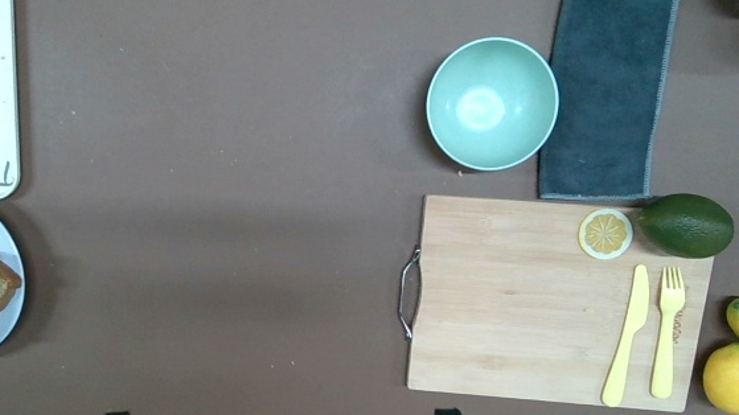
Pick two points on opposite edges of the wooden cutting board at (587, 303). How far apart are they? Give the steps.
Real size ≈ 32.3 cm
Edge pixels: (420, 289), (700, 314)
Size in the image = √((700 − 420)² + (314 − 289)²) = 281 px
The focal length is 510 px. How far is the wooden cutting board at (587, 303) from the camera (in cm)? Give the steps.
Depth = focal length × real size ÷ size in the image = 510 × 32.3 ÷ 281 = 58.6 cm
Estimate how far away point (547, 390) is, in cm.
60.8
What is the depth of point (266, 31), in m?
0.574
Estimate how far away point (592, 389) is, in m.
0.604
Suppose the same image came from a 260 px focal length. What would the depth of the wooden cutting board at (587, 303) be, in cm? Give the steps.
Depth = focal length × real size ÷ size in the image = 260 × 32.3 ÷ 281 = 29.9 cm
